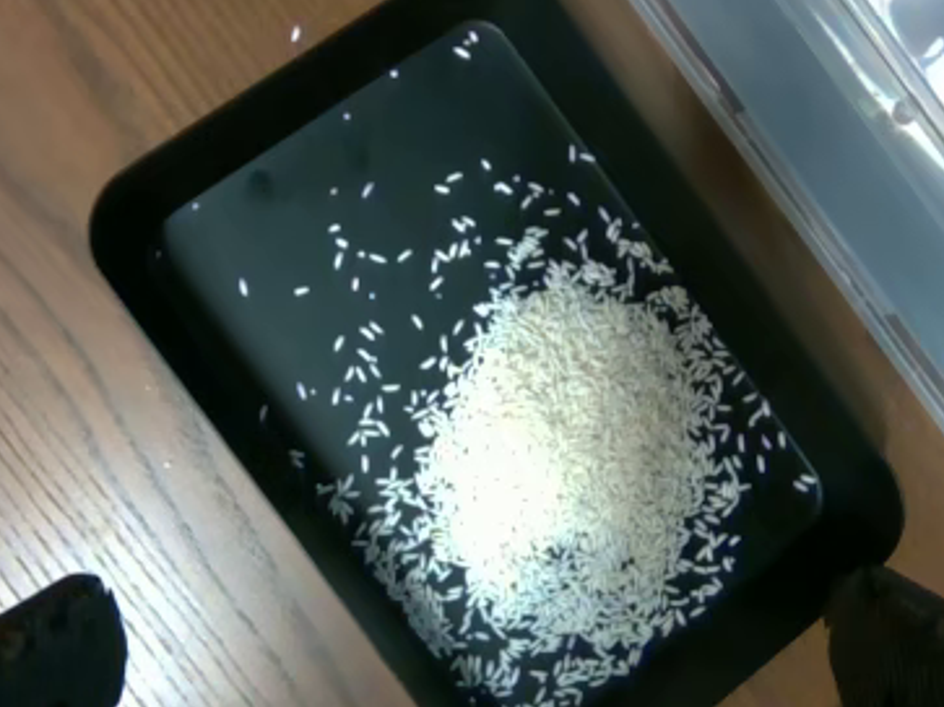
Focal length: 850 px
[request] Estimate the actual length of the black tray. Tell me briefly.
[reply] Judging from the image, the black tray is about 0.293 metres long.
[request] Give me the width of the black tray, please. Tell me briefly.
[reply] The true width of the black tray is 0.195 metres.
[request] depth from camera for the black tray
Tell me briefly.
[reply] The range from the camera to the black tray is 0.340 metres.
